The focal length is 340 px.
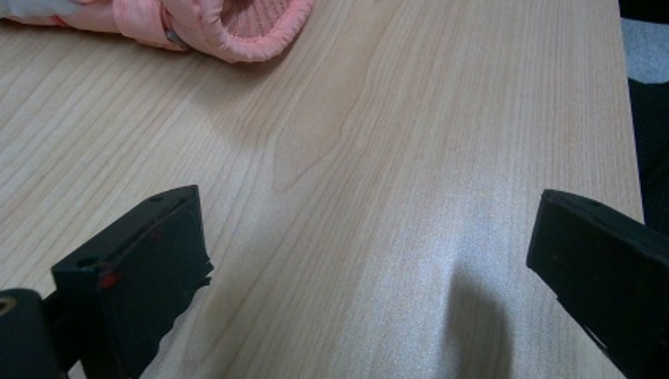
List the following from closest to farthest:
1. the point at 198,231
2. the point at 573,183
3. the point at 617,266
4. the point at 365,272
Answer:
1. the point at 617,266
2. the point at 198,231
3. the point at 365,272
4. the point at 573,183

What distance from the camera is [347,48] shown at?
163mm

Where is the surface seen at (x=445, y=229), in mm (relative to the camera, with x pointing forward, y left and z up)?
(116, -38, -13)

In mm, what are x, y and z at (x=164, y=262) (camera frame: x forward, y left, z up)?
(72, 36, -15)

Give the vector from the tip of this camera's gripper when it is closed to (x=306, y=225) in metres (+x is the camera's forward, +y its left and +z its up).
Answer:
(0.001, 0.019, -0.004)

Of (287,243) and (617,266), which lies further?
(287,243)

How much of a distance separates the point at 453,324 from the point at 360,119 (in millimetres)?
83

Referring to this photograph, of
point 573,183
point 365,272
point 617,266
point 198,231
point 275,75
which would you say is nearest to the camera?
point 617,266

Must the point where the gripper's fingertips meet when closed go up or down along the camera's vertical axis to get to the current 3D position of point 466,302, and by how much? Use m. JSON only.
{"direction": "down", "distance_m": 0.027}

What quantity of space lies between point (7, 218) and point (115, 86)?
6.4 centimetres

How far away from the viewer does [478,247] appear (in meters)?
0.11

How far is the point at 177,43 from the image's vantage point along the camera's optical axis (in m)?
0.14

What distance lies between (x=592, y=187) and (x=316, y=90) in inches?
4.52

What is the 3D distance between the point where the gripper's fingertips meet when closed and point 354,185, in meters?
0.01

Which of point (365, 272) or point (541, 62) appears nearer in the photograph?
point (365, 272)

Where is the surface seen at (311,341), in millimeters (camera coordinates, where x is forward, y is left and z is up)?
(96, 7, -43)

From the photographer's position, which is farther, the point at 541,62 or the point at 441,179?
the point at 541,62

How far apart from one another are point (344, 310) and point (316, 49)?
0.12 m

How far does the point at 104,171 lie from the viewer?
122 mm

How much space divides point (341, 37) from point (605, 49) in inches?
5.25

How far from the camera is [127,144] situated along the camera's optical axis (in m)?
0.13

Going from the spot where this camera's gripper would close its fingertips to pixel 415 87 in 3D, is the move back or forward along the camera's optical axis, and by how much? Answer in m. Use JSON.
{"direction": "forward", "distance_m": 0.038}

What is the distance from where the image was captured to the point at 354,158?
130mm

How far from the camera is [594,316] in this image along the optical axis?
70mm

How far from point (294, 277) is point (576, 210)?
0.07m

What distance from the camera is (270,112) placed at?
140mm

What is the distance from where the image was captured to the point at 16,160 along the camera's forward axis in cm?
12.3
